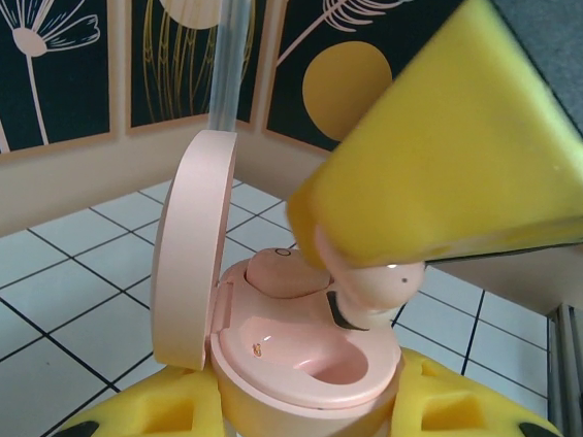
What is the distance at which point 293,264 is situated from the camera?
9.9 centimetres

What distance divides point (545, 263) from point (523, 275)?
41mm

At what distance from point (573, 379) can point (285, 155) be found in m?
0.613

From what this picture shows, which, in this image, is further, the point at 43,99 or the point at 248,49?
the point at 248,49

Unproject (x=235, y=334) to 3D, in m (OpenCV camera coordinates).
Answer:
(-0.011, 0.024, 0.083)

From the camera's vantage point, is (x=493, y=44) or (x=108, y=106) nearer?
(x=493, y=44)

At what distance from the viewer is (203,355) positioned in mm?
80

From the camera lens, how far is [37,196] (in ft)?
1.940

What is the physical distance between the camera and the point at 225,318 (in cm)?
8.7

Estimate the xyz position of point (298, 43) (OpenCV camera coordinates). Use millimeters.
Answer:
(13, -327, 771)

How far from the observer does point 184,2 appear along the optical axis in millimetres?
699

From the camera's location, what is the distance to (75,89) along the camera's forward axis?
1.920ft

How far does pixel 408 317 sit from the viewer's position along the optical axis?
0.571 m

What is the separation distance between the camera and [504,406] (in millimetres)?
71

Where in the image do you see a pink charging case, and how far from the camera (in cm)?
(302,399), 7.3 cm

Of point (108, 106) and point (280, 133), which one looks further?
point (280, 133)

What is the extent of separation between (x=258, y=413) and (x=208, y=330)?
0.061ft

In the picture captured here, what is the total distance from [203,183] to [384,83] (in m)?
0.702
